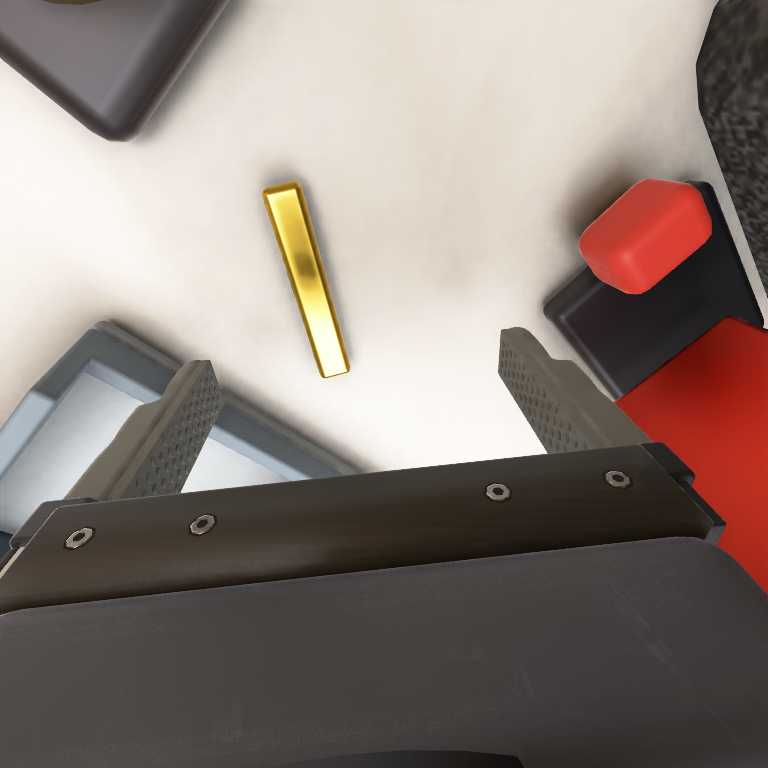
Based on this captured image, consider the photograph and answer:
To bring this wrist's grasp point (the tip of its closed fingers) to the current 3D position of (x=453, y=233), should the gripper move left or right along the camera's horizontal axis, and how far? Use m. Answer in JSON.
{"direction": "right", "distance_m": 0.042}

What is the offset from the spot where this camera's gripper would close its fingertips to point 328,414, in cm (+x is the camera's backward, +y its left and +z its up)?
(-6.8, 2.1, -2.4)

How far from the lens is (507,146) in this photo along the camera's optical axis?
0.177 metres

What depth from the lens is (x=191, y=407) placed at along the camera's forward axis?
137 millimetres

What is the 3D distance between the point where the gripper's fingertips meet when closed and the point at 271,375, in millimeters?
68

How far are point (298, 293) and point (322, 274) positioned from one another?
0.014 metres

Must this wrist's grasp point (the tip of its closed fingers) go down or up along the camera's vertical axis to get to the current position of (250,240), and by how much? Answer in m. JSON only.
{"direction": "up", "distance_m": 0.054}

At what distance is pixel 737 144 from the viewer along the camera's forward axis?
0.595ft

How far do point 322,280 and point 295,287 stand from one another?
0.040 feet

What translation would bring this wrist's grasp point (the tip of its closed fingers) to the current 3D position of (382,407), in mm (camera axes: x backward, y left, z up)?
(-72, -9, -20)

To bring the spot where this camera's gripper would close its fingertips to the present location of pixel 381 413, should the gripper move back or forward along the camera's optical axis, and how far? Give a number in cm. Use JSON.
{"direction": "forward", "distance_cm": 7.5}

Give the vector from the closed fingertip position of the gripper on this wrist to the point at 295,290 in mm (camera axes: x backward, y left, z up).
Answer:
(-18, 29, 34)

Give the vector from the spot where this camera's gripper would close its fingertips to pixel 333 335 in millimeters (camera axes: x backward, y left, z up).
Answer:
(-32, 14, 16)

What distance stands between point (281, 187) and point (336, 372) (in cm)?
8.6

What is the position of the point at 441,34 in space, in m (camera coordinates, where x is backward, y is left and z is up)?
(-0.152, -0.021, 0.129)

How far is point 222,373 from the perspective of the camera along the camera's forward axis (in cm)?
20.6

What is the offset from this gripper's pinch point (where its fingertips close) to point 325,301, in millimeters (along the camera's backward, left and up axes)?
(-23, 17, 30)

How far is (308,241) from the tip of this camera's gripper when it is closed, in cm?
5.7

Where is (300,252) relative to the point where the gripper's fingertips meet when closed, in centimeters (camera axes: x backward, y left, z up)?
(-1.0, 2.5, 4.8)

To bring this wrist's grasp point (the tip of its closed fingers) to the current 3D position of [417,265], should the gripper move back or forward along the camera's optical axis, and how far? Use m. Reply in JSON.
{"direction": "forward", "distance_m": 0.033}
